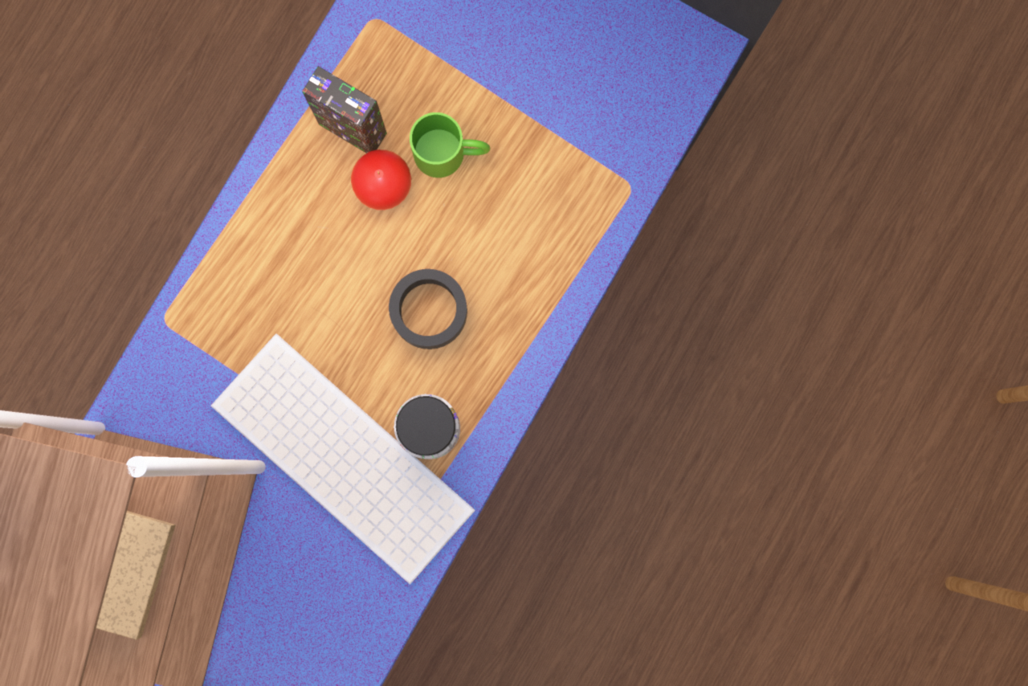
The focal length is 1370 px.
sensor-to-box at pixel (344, 111) distance	1.71 m
est. distance the mug at pixel (441, 144) to pixel (345, 55)	0.18 m
pixel (296, 478) observed depth	1.83 m
distance from camera to the mug at pixel (441, 144)	1.88 m
